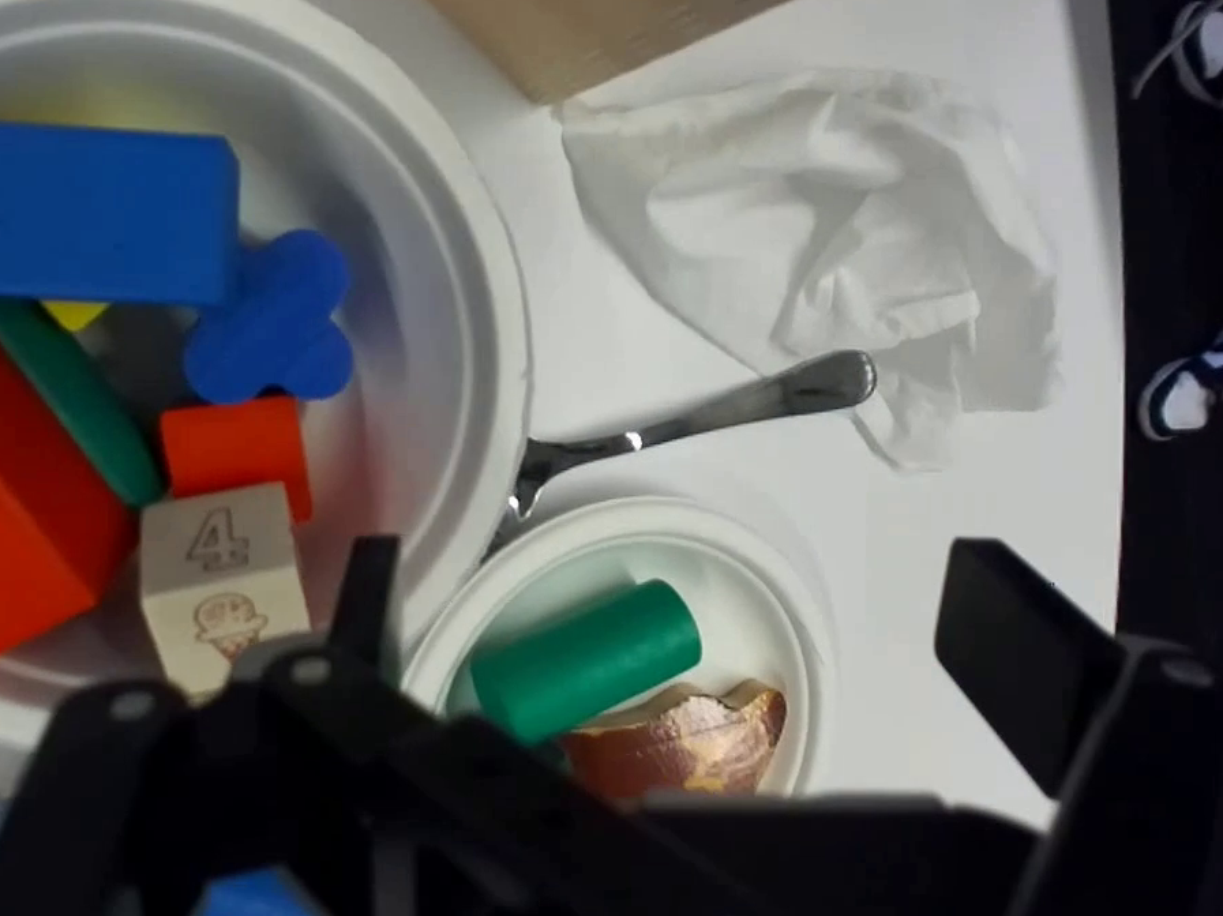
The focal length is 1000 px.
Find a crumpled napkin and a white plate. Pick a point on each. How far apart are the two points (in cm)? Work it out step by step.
Crumpled napkin: pixel (826, 214), depth ≈ 28.8 cm
White plate: pixel (676, 517), depth ≈ 29.4 cm
Offset across the image ≈ 9.7 cm
Depth offset = 29.4 - 28.8 = 0.6 cm
Straight-line distance = sqrt(offset across the image^2 + depth offset^2) = sqrt(9.7^2 + 0.6^2) = 9.7 cm
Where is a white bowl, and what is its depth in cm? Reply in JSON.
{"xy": [494, 337], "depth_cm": 21.8}
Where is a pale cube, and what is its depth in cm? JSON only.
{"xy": [220, 577], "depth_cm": 19.4}
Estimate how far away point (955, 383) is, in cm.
32.2
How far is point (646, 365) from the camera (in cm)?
30.0
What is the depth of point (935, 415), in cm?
32.9
